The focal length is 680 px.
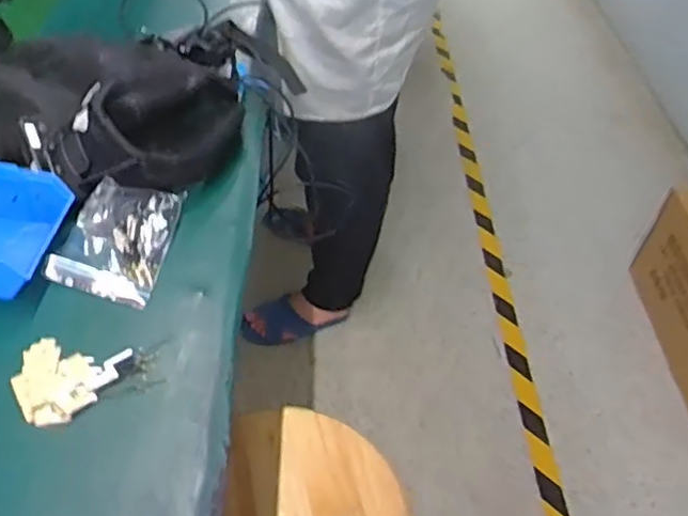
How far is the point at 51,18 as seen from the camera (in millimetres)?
1019

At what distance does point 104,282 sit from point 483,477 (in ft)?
3.098

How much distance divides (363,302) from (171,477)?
123.7cm

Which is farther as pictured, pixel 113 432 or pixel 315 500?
pixel 315 500

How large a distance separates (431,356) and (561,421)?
0.306 meters

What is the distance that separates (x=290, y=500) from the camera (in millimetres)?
802

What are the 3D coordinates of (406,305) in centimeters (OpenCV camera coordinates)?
(15.1, 11.9, 175.2)

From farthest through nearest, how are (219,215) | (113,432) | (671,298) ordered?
(671,298), (219,215), (113,432)

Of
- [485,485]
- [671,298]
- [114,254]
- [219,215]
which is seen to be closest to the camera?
[114,254]

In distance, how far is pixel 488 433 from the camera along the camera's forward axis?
1.442 m

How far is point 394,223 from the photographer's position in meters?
1.936

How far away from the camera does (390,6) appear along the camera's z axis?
1034 millimetres

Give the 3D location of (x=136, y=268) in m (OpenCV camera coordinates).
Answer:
(-0.211, 0.011, 0.663)

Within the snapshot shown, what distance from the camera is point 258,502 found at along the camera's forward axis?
0.798 meters

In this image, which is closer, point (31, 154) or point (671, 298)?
point (31, 154)

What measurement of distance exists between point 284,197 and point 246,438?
0.558m

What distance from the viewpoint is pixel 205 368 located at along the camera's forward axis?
0.589 metres

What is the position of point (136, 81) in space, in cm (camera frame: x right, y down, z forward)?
(-23.6, -20.0, 74.0)

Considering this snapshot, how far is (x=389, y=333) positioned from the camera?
1.673 meters

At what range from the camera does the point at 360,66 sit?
1.069 metres

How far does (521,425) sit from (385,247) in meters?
0.622

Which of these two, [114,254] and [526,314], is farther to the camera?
[526,314]

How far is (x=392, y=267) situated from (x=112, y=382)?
130.4cm
